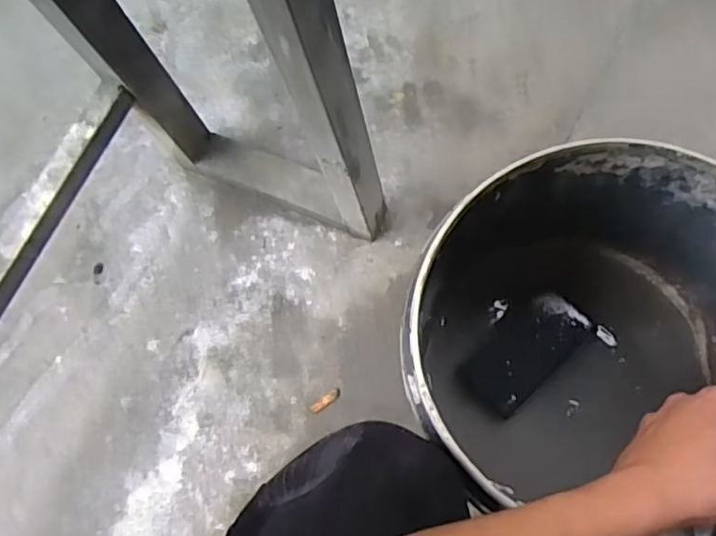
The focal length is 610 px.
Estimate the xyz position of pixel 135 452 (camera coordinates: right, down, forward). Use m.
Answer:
(-0.283, 0.235, 0.793)

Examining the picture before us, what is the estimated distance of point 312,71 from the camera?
0.493m

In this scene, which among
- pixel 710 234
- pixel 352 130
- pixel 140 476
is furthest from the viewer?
pixel 140 476

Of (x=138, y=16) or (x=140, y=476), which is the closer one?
(x=140, y=476)

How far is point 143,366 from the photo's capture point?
822mm

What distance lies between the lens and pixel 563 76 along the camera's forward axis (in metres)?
0.881

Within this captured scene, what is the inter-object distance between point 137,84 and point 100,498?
0.507 meters

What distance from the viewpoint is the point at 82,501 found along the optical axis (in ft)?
2.557

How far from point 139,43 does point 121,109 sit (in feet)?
0.246

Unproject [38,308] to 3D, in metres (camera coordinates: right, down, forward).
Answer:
(-0.433, 0.056, 0.853)

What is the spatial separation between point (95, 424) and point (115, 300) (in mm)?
166

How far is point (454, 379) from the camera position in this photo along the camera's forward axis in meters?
0.613

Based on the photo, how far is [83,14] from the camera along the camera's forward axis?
59.6cm

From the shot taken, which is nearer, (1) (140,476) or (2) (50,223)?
(2) (50,223)

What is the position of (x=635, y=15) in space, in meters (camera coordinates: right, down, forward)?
(0.422, -0.384, 0.900)

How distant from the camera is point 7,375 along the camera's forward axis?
2.761 feet

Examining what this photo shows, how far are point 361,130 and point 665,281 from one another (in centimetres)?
35.1

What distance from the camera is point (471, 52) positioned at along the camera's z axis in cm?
90.6

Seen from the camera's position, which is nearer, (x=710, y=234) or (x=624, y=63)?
(x=710, y=234)

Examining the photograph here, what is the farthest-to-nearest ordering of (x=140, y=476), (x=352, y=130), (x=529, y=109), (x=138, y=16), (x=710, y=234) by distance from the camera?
(x=138, y=16) → (x=529, y=109) → (x=140, y=476) → (x=352, y=130) → (x=710, y=234)

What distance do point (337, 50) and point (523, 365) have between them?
0.346 m

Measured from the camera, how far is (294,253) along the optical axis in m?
0.846

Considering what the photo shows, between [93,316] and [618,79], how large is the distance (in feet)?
2.686
